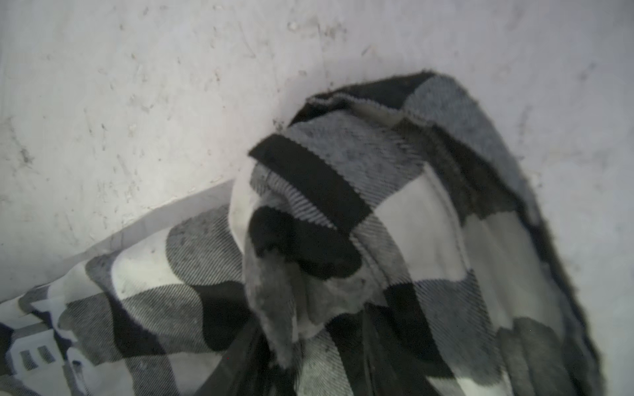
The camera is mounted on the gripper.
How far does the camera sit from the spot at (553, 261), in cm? From the viewpoint of this photo, the spot at (553, 261) is 7.1 cm away.
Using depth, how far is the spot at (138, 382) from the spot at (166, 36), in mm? As the crow flies, the spot at (138, 382) to the spot at (166, 36) is 164 mm.
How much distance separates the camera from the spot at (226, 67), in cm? From the viewpoint of this photo, the spot at (226, 67) is 8.6 cm away.
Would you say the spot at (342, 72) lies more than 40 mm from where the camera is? yes
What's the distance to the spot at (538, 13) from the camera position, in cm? The estimated depth of the spot at (538, 13) from the camera is 6.2 cm.
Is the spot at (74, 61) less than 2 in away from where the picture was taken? no
